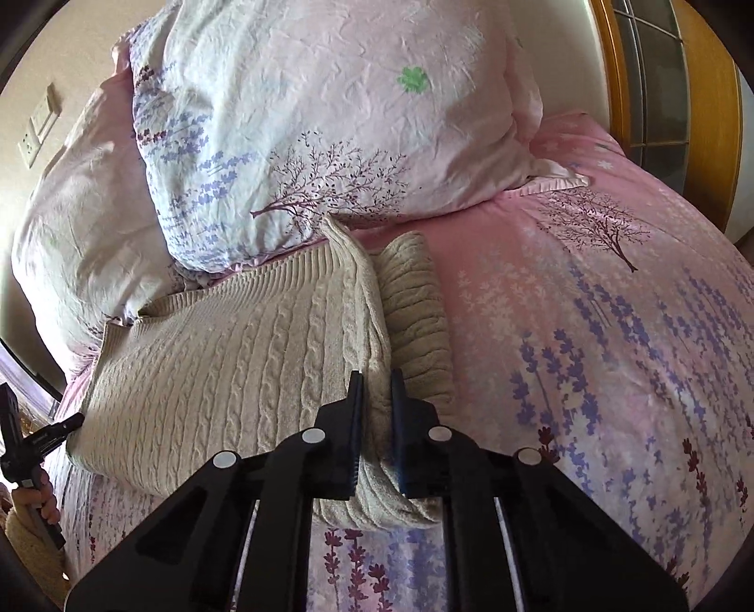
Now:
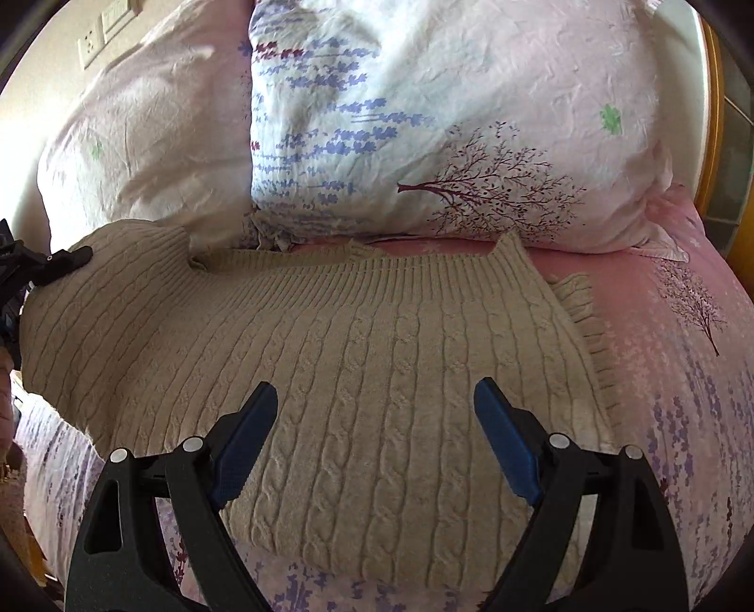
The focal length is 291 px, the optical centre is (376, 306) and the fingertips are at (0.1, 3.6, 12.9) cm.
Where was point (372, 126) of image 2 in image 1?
[219, 175]
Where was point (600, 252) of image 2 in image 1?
[463, 207]
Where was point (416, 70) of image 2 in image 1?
[236, 119]
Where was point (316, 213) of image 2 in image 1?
[210, 252]
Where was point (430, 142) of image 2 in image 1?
[259, 173]
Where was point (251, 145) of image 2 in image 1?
[156, 212]
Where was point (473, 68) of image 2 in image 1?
[274, 98]
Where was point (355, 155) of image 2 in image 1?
[216, 200]
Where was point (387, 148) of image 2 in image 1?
[234, 187]
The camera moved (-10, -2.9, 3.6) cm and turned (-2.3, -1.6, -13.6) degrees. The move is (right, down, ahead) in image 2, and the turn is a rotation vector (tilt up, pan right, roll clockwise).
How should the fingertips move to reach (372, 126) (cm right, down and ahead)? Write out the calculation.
In image 1: (219, 175)
Lens distortion: too large to triangulate
Depth by eye ≈ 18.0 cm
Right of the camera ≈ -0.3 cm
Down from the camera ≈ -12.9 cm
Offset = (right, down, depth) - fingertips = (-0.3, -12.9, 18.0) - (0.1, 3.6, 12.9) = (-0.4, -16.5, 5.1) cm
Is that point where the fingertips would close? no
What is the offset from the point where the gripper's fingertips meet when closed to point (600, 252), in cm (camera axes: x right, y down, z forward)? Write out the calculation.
In image 1: (463, 207)
Lens distortion: too large to triangulate
Depth by eye ≈ 20.7 cm
Right of the camera ≈ 20.6 cm
Down from the camera ≈ -5.0 cm
Offset = (right, down, depth) - fingertips = (20.6, -5.0, 20.7) - (0.1, 3.6, 12.9) = (20.5, -8.6, 7.8) cm
Is that point where the fingertips would close? no
